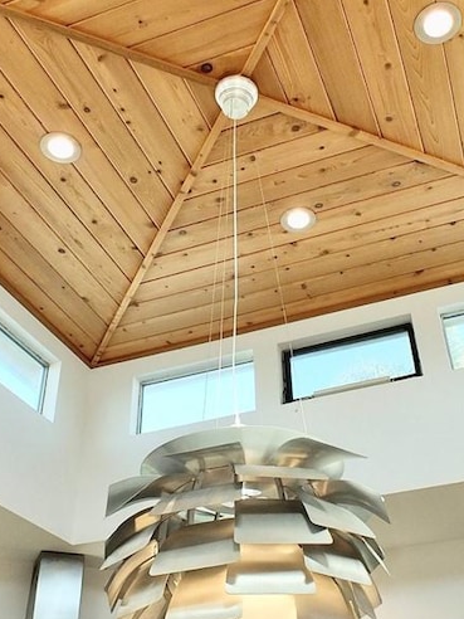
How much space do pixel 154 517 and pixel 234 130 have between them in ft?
6.79

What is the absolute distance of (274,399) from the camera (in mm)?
4118

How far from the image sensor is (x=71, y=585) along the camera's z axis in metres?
4.16

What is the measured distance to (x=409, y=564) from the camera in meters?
4.00

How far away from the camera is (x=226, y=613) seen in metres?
1.50

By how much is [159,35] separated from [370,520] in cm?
252

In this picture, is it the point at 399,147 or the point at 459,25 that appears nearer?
the point at 459,25

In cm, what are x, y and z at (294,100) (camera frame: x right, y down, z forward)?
(28, -92, 326)

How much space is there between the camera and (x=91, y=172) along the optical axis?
3494 mm

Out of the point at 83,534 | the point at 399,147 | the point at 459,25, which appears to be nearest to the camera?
the point at 459,25

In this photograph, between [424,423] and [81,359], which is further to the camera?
[81,359]

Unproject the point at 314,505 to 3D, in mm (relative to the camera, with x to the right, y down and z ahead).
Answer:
(180, 423, 1602)

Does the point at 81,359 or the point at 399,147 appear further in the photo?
the point at 81,359

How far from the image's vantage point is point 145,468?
1.77 m

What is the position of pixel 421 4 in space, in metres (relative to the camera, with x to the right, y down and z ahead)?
(0.72, -1.16, 2.80)

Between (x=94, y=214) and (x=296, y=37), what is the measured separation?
1.35 meters

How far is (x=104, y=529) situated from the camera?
159 inches

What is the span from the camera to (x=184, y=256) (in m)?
3.99

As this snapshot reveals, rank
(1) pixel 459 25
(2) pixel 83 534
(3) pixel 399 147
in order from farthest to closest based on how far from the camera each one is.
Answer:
(2) pixel 83 534, (3) pixel 399 147, (1) pixel 459 25

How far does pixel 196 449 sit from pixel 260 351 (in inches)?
107

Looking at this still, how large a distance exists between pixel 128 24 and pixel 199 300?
1.72 m

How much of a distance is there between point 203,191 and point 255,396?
1234 mm

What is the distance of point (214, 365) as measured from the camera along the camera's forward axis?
4456 millimetres
